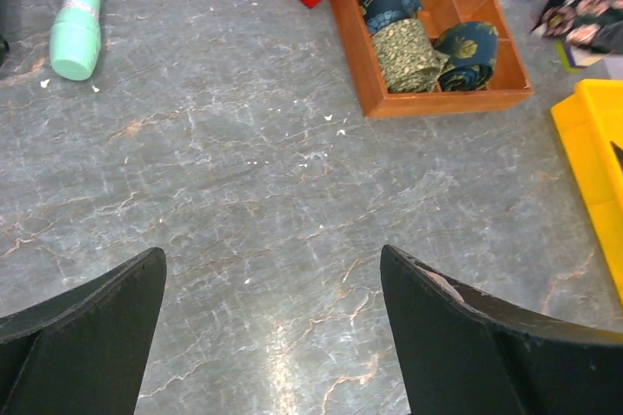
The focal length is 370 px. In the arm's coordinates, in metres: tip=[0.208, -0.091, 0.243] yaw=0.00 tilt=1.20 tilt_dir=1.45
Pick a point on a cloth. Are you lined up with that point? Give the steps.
Cloth: pixel (468, 41)
Where the gripper would land if it went straight down: (207, 297)
Gap right in the picture ≈ 0.289 m
Gap up in the picture ≈ 0.298 m
Picture right, in the arm's axes = (cos(yaw), sin(yaw)) = (cos(0.00), sin(0.00)) = (1.000, 0.000)
Picture up, in the arm's axes = (-sin(yaw), cos(yaw)) = (0.000, 1.000)
Move = gap right × picture right + gap up × picture up = 0.289 × (1.000, 0.000) + 0.298 × (0.000, 1.000) = (0.289, 0.298) m
Target = tip + move = (0.208, -0.091) + (0.289, 0.298) = (0.497, 0.207) m
Distance to move = √(0.289² + 0.298²) = 0.415 m
Lined up (within 0.02 m)? 0.415 ≥ 0.02, so no
